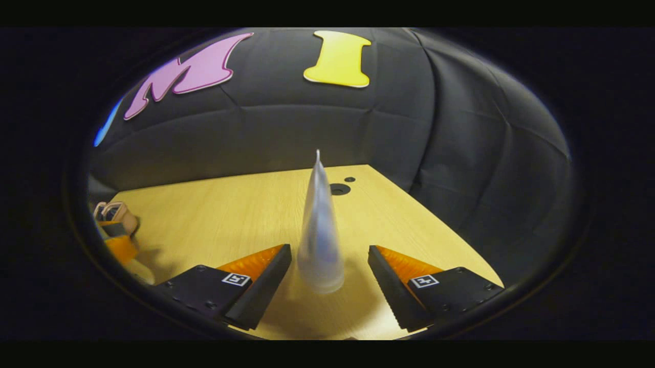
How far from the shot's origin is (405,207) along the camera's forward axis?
11.11 inches

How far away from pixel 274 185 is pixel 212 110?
24.4 cm

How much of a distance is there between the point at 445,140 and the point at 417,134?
11.5 cm

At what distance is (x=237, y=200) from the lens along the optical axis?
11.38 inches

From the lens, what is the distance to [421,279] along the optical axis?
71 millimetres

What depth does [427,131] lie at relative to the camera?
0.477m

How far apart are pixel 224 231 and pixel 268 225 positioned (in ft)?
0.243

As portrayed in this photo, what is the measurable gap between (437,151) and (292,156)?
0.495 m

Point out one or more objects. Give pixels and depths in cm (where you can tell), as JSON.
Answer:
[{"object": "tube", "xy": [319, 230]}, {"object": "table", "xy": [219, 225], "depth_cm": 22.2}]

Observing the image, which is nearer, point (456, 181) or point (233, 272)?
point (233, 272)

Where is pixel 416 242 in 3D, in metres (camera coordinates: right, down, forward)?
(0.128, 0.089, 0.200)

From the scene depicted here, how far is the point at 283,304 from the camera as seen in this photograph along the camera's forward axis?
4.57 inches

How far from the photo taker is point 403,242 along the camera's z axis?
0.666ft

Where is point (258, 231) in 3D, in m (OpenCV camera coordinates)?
(-0.103, 0.072, 0.219)

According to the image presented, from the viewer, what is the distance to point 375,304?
0.119 metres

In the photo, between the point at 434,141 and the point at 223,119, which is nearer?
the point at 223,119

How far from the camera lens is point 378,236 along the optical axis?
0.706 ft

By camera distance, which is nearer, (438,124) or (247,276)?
(247,276)
